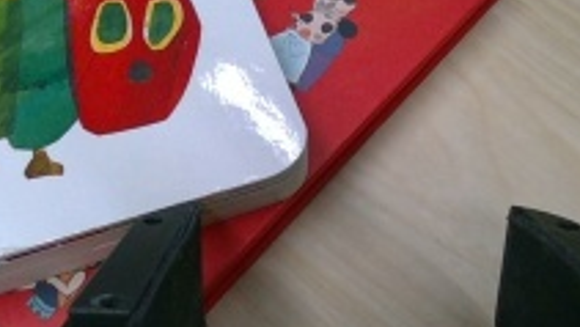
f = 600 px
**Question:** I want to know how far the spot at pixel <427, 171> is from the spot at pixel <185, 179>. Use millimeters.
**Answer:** The distance is about 55 mm.

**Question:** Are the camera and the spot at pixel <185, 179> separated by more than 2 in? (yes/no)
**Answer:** yes

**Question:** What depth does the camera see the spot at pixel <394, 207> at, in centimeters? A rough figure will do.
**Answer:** Estimated at 12 cm.

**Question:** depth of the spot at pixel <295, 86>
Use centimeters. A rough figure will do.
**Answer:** Roughly 13 cm from the viewpoint.

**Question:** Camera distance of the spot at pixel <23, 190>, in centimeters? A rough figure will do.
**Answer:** The depth is 10 cm.

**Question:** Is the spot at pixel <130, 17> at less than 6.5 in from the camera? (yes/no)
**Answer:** yes

